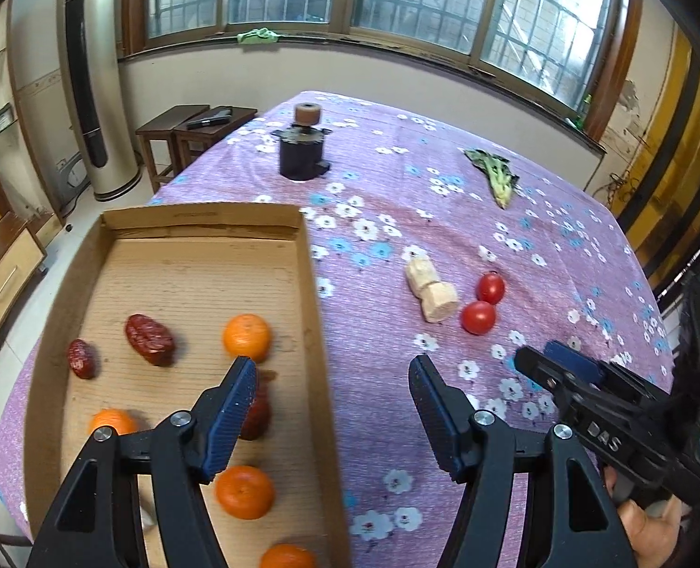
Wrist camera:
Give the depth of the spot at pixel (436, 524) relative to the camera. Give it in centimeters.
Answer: The spot at pixel (436, 524) is at a depth of 13.9 cm.
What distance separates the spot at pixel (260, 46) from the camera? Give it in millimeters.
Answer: The spot at pixel (260, 46) appears at a camera distance of 959 mm.
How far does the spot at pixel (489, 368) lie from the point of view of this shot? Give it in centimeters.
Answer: The distance from the camera to the spot at pixel (489, 368) is 22.3 cm.
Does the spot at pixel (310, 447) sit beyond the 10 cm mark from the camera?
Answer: Yes.
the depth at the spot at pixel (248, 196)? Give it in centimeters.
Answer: The z-distance from the camera to the spot at pixel (248, 196) is 29.8 cm.
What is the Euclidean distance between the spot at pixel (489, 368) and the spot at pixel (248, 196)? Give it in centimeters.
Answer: Straight-line distance, the spot at pixel (489, 368) to the spot at pixel (248, 196): 29.7 cm.
